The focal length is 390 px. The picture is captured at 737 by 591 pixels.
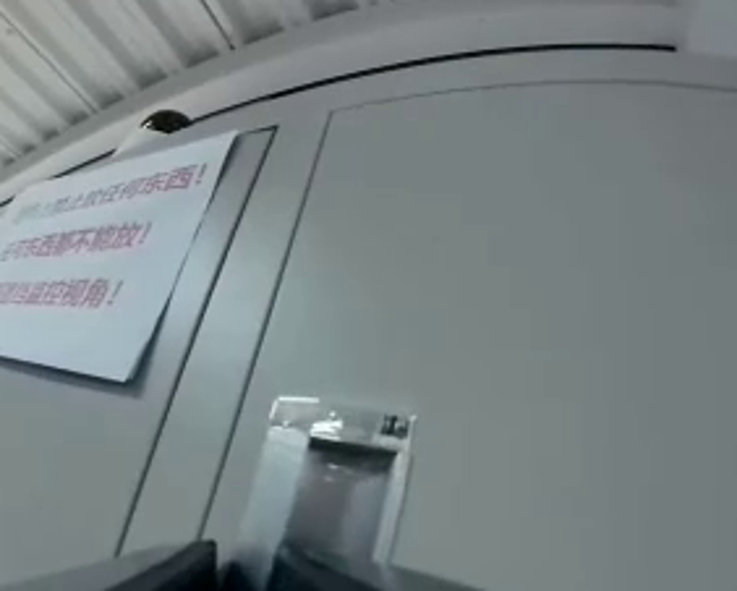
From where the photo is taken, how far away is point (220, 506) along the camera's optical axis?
101mm

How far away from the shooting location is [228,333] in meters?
0.138

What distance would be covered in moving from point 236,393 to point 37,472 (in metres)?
0.101

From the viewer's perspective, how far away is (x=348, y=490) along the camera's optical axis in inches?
4.29

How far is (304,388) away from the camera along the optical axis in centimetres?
11.9

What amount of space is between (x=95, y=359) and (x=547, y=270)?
17.6 cm

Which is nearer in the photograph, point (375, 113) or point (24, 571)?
point (24, 571)

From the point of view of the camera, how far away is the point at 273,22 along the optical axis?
112.2cm

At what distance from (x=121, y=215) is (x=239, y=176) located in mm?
76

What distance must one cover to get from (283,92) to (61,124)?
1.151m

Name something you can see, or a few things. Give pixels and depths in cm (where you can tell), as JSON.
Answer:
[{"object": "locker door", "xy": [662, 375]}, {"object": "handle", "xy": [327, 474], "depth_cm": 11.0}]

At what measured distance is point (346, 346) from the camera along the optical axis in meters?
0.124

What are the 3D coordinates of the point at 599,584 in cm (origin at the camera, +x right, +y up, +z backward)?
(5.7, -6.2, -7.4)

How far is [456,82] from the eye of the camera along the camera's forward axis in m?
0.190

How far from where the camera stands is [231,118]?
226 mm

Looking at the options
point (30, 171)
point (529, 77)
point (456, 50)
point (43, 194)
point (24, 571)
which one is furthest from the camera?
point (30, 171)

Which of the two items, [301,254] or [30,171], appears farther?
[30,171]

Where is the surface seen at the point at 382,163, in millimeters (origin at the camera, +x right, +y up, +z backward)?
(7, 55, -168)
